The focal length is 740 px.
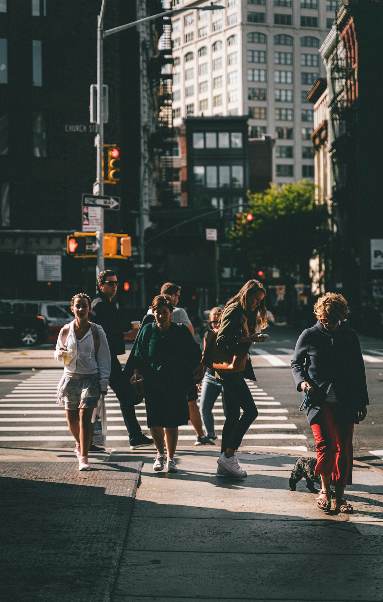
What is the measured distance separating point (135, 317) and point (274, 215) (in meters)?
36.9

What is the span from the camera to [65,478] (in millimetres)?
7086

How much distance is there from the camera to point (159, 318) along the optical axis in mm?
7469

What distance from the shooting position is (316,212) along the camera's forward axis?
6675 cm

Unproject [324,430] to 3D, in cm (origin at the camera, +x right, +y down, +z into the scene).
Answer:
(111, 108, 623)

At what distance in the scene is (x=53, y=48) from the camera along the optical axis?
39.3m

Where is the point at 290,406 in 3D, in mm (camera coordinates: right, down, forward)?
(1771, 1888, 13305)

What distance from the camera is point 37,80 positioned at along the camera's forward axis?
128 ft

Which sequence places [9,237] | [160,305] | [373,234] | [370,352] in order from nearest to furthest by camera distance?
[160,305] → [370,352] → [9,237] → [373,234]

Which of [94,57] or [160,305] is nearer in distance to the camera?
[160,305]

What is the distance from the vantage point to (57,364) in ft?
68.5

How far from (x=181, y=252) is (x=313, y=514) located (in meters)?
53.5

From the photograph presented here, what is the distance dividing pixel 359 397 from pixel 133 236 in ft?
142

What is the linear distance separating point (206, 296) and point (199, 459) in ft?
195

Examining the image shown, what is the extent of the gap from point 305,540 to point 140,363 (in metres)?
2.82

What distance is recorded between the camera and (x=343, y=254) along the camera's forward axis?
59.4 m

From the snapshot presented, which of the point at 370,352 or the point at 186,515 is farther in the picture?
the point at 370,352

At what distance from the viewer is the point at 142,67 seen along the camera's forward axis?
47844 millimetres

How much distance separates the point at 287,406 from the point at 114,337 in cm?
530

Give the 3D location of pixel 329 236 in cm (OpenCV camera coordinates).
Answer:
(1230, -570, 6612)

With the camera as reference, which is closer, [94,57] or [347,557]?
[347,557]

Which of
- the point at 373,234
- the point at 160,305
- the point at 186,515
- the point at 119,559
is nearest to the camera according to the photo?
the point at 119,559

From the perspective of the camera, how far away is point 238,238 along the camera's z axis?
68.8 meters
